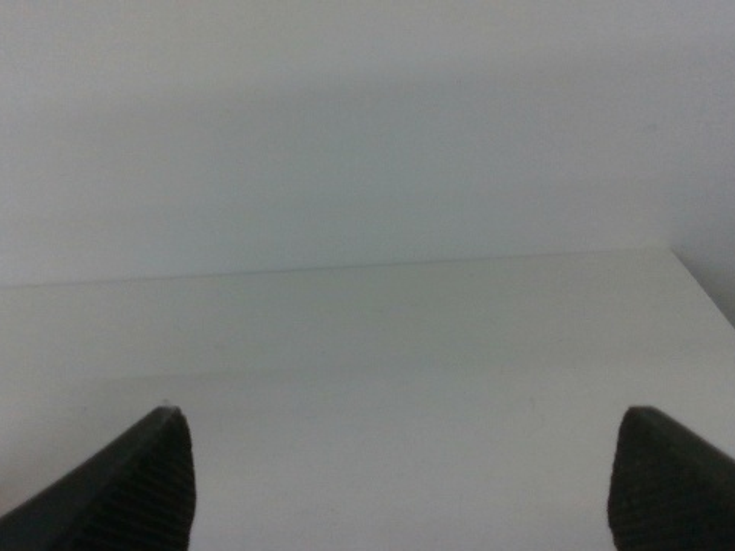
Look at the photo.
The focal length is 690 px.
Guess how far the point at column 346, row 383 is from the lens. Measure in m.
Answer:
About 0.480 m
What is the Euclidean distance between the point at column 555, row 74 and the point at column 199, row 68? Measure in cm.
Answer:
About 29.8 cm
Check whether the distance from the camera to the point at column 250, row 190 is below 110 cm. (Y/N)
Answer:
Y
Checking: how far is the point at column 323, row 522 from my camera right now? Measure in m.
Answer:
About 0.366 m
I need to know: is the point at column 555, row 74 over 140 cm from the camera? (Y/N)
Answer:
N
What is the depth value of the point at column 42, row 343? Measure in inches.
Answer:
About 21.9 in
